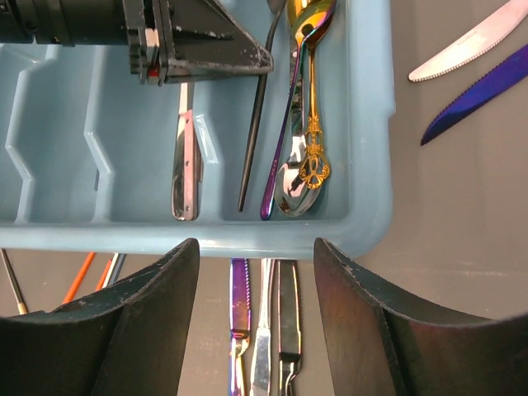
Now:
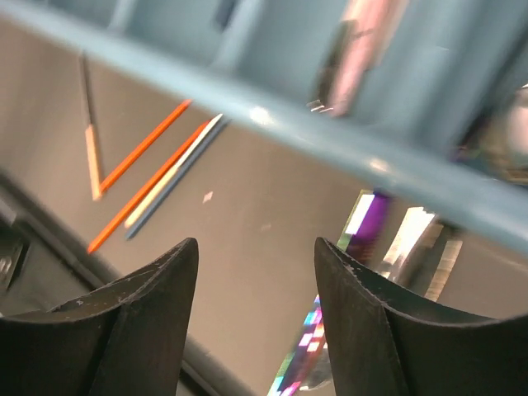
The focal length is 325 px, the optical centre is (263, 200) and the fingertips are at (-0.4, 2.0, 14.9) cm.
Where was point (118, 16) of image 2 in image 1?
[20, 211]
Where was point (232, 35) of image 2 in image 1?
[99, 195]
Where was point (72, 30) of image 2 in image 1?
out of view
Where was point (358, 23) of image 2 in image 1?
[184, 156]
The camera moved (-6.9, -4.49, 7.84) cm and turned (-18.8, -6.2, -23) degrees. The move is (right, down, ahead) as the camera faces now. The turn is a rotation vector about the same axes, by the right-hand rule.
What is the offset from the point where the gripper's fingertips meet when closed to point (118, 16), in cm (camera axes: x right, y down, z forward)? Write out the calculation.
In image 1: (20, 211)
Lens distortion: small, but there's too little parallax to triangulate reliably
Estimated depth ≈ 26.7 cm
Right of the camera ≈ -12.2 cm
Down from the camera ≈ -15.4 cm
From the fingertips = (right, down, depth) - fingertips = (-12.2, -15.4, 26.7) - (-0.4, 2.0, 14.9) = (-11.8, -17.4, 11.8) cm
Between the fingers? no
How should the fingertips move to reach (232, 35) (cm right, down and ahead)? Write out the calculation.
In image 1: (99, 195)
Lens distortion: small
Without the rotation = (99, 195) rotated by (18.8, 6.2, 23) degrees = (165, 28)
Parallax in x = 165 - 232 = -67 px
Pixels from centre = 165 - 263 = -98 px
Depth = (focal length * move right - pixels from centre * move ahead) / parallax = (325 * (-6.9) - (-98) * 7.84) / (-67) = (-2242.5 - (-768.32)) / (-67) = -1474.18 / (-67) = 22.0 cm
Right of the camera = (x - centre x) * depth / focal length = (232 - 263) * 22.0 / 325 = -2.1 cm
Down from the camera = (y - centre y) * depth / focal length = (35 - 200) * 22.0 / 325 = -11.2 cm
From the fingertips = (right, down, depth) - fingertips = (-2.1, -11.2, 22.0) - (-0.4, 2.0, 14.9) = (-1.7, -13.2, 7.1) cm
Between the fingers? no
